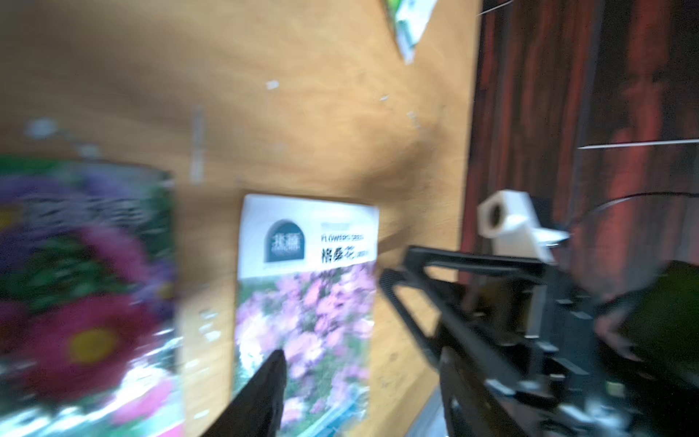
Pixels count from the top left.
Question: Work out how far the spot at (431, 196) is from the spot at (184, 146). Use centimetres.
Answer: 26.5

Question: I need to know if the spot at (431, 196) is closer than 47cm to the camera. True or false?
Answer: true

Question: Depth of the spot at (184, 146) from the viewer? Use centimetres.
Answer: 10.2

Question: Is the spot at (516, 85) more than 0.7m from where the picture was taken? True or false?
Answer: false

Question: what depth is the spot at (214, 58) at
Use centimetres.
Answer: 10.7

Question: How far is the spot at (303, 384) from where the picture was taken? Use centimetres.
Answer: 16.7

